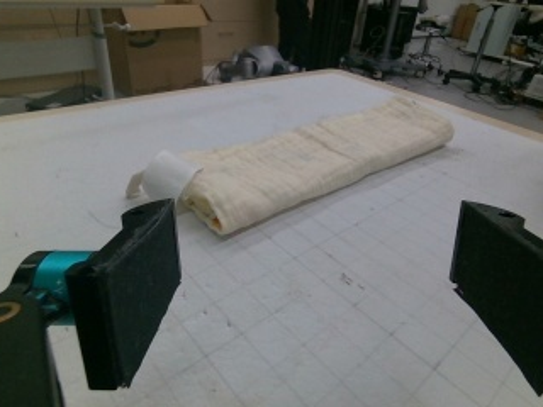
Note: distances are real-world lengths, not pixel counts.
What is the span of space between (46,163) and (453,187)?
34.6 centimetres

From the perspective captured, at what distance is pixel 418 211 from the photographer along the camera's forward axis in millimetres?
285

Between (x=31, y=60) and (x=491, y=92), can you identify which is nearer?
(x=31, y=60)

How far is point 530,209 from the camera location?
11.84 inches

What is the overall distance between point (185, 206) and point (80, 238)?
0.223 feet

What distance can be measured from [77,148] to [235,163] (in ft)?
0.494

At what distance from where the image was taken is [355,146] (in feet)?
1.070

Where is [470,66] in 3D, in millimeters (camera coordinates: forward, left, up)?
(3756, -2073, 1420)

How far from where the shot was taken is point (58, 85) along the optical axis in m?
2.311

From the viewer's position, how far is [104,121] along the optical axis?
38.4 centimetres

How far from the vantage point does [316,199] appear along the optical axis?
0.287 metres

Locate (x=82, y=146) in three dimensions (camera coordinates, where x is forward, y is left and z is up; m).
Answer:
(0.332, 0.169, 0.051)

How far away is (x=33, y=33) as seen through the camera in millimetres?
2190

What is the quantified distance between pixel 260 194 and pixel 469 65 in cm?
438.7

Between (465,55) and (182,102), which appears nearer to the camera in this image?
(182,102)

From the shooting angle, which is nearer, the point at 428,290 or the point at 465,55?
the point at 428,290

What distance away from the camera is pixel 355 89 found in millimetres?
567

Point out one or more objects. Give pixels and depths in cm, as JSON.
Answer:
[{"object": "towel", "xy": [311, 160], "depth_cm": 30.2}]
